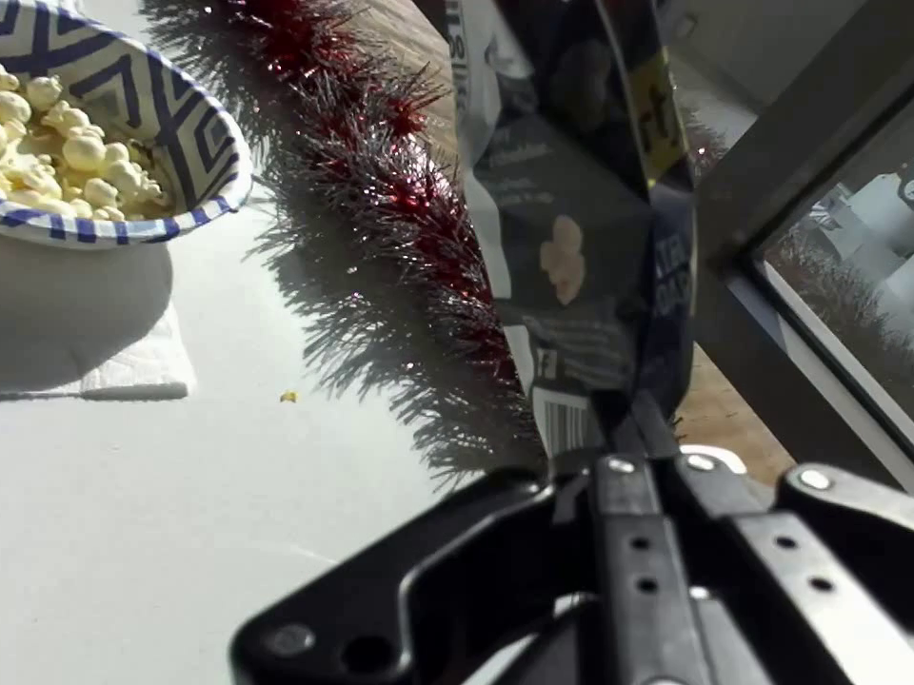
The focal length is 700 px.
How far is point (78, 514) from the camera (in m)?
0.215
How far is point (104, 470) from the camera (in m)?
0.228
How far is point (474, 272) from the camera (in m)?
0.372
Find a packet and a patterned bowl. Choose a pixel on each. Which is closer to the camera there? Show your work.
Packet: pixel (570, 127), depth: about 13.8 cm
Patterned bowl: pixel (139, 96), depth: about 32.2 cm
Depths: 13.8 < 32.2
Answer: packet
